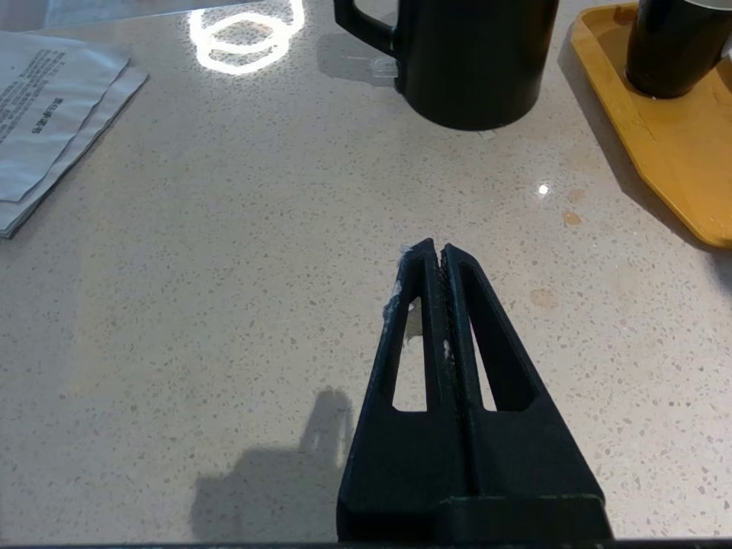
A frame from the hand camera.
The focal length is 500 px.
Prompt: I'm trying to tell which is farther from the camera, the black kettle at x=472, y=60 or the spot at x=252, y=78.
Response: The spot at x=252, y=78, I'd say.

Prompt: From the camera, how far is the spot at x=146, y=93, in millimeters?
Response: Roughly 490 millimeters.

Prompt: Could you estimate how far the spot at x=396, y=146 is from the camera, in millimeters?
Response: Roughly 443 millimeters from the viewpoint.

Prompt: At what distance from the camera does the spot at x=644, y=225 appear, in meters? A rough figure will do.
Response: It's about 0.39 meters away.

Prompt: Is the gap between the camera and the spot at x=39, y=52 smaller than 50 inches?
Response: yes

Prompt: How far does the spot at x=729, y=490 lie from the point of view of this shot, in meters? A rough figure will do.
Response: Depth: 0.29 meters.

